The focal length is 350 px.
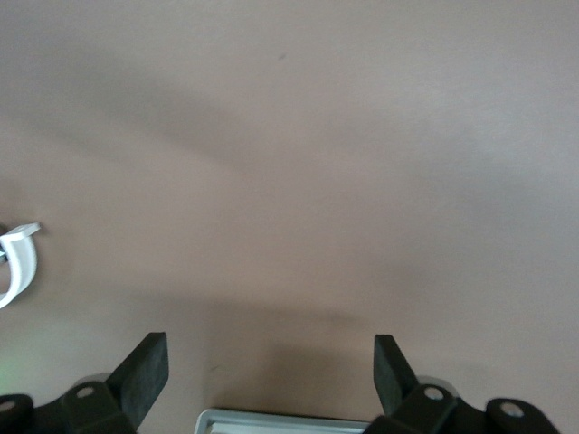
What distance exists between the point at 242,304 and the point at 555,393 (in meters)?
0.44

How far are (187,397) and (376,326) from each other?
0.926ft

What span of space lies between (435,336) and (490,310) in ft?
0.23

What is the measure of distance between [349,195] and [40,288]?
371 millimetres

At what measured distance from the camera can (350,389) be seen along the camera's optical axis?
0.47 meters

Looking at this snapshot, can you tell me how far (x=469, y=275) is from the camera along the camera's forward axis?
0.39 meters

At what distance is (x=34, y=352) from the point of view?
45.2cm

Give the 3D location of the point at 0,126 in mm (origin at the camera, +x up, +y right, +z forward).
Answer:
(88, -271, 324)

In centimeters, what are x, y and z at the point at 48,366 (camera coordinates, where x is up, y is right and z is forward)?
(-19.5, -32.6, 46.4)

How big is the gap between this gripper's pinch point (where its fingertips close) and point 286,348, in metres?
0.29

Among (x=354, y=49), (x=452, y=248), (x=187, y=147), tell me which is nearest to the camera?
(x=354, y=49)

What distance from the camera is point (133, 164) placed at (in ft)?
1.11

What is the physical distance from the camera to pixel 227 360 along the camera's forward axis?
45.3 cm

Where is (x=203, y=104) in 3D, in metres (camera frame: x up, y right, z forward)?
(0.104, -0.080, 0.312)

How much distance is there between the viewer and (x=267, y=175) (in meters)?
0.34

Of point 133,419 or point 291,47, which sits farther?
point 291,47

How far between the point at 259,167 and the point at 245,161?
0.01m

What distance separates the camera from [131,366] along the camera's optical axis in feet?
0.40

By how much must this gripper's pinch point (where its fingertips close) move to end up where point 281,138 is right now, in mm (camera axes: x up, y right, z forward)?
(138, 1, 160)

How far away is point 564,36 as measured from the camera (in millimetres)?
283

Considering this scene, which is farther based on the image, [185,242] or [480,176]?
[185,242]

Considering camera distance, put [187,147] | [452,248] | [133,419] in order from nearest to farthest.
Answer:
[133,419], [187,147], [452,248]

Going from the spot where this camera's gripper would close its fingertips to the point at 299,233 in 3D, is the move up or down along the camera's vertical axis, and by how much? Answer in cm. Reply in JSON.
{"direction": "up", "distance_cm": 4.9}

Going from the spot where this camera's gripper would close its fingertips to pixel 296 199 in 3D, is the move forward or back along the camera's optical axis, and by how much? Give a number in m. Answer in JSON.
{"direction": "forward", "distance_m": 0.187}

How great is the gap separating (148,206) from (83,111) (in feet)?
0.34

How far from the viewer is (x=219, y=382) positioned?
1.548 ft

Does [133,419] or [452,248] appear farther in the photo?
[452,248]
